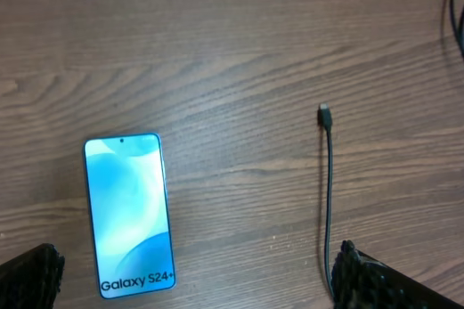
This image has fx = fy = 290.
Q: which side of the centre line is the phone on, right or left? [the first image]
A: left
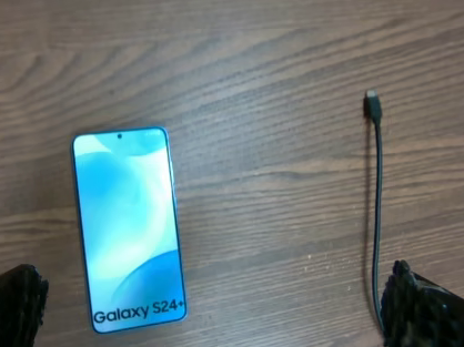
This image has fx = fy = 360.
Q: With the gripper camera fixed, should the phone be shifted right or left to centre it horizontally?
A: right
